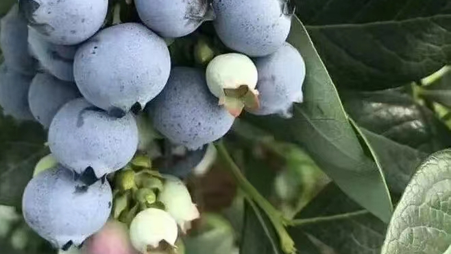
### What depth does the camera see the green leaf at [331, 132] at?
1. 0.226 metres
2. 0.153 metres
1

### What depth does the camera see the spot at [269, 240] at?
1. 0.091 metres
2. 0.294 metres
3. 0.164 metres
2

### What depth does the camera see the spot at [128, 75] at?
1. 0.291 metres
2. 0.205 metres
2

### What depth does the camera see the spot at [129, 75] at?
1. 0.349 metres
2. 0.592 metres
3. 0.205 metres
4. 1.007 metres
3

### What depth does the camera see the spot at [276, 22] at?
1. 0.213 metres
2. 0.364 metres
1

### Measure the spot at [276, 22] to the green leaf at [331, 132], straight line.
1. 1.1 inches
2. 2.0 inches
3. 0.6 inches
1

